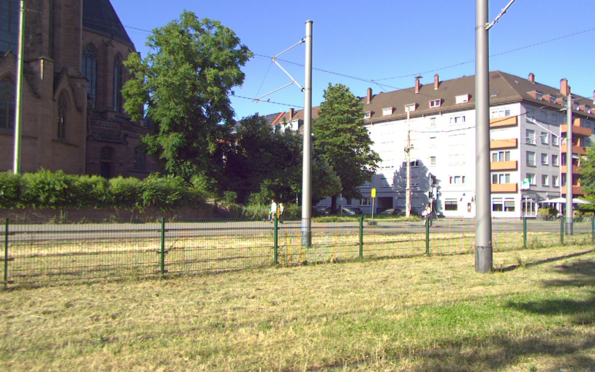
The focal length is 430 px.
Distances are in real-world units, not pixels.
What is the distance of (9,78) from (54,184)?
10.6m

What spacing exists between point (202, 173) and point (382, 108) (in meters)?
45.3

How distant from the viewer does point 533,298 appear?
7.04m

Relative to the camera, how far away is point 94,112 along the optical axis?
48.2 meters

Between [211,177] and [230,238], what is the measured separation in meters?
20.9

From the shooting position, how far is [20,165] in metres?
29.5

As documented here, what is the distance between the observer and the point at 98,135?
4371 cm

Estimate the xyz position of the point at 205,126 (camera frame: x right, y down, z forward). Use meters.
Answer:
(-9.41, -5.84, 43.43)

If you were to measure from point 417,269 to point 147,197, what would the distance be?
23659 millimetres

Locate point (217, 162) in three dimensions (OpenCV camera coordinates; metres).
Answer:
(-7.35, -2.01, 38.63)

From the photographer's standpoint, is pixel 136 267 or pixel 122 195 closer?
pixel 136 267

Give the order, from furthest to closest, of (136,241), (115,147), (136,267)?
(115,147), (136,241), (136,267)

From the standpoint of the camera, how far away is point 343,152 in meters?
53.1

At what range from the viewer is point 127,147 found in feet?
157

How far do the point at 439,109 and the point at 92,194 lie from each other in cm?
5421

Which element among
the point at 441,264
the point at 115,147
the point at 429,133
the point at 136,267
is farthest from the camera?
the point at 429,133

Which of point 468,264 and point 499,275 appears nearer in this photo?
point 499,275

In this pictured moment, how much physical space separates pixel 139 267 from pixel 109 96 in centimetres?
4632

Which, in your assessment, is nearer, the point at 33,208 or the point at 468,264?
the point at 468,264

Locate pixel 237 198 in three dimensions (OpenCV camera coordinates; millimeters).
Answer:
(-6074, 1243, 43059)

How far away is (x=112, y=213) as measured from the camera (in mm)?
27675

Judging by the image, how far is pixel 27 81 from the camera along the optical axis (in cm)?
2997

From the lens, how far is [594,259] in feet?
42.4
